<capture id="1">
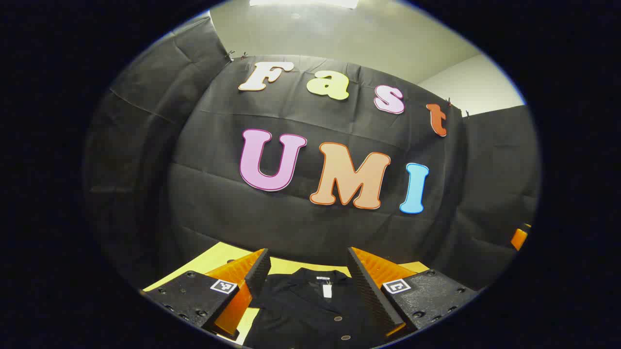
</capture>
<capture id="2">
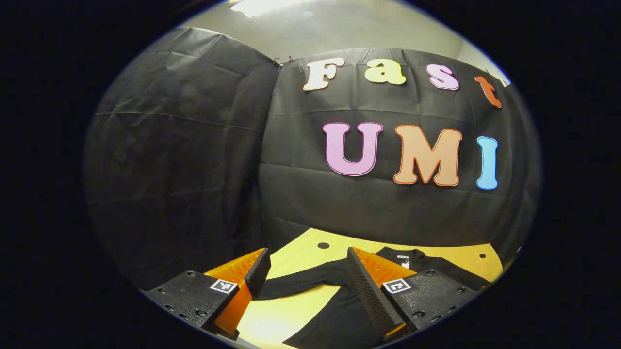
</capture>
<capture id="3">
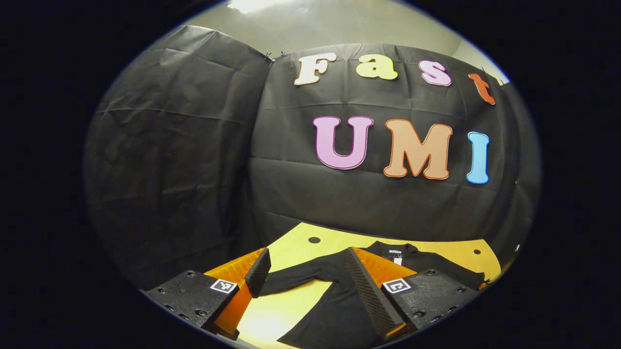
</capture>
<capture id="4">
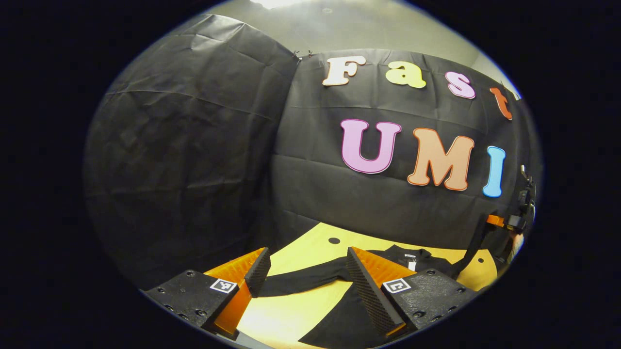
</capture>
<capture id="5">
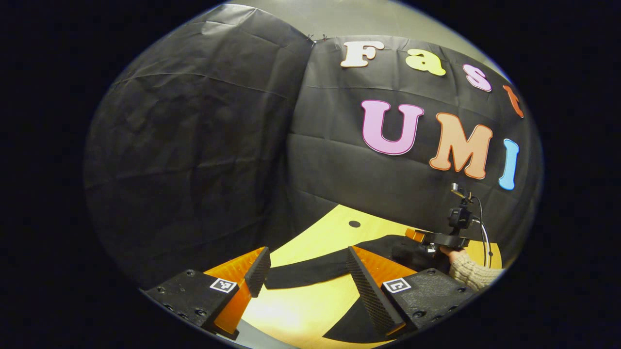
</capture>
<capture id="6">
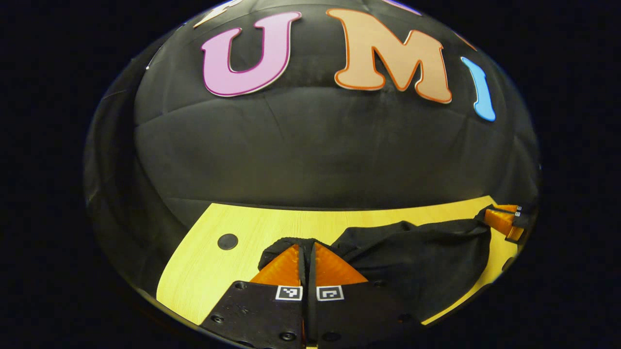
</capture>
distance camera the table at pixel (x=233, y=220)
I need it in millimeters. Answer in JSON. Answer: {"value_mm": 358}
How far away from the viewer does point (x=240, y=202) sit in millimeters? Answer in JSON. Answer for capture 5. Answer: {"value_mm": 661}
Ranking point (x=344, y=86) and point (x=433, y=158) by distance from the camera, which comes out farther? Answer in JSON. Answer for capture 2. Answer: {"value": "point (x=344, y=86)"}
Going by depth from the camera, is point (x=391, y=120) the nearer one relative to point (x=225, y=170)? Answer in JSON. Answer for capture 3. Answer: {"value": true}
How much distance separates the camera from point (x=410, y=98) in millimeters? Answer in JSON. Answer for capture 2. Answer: {"value_mm": 584}
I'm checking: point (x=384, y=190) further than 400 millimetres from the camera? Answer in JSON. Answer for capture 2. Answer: {"value": true}
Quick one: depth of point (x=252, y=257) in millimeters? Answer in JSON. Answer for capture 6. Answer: {"value_mm": 261}
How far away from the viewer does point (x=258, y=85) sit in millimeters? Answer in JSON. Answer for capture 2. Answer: {"value_mm": 879}
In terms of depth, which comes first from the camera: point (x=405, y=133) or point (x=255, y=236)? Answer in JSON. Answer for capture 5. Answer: {"value": "point (x=405, y=133)"}
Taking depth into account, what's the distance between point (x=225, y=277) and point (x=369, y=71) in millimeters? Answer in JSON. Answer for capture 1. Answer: {"value_mm": 1223}
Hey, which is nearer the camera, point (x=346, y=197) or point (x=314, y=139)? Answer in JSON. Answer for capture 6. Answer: {"value": "point (x=314, y=139)"}
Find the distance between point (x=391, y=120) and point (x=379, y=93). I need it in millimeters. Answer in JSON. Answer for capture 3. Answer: {"value_mm": 197}
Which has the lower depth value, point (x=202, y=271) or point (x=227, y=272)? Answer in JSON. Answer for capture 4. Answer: {"value": "point (x=227, y=272)"}
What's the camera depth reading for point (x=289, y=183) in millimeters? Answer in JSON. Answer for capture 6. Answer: {"value_mm": 418}
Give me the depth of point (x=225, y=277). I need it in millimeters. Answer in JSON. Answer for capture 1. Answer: {"value_mm": 69}
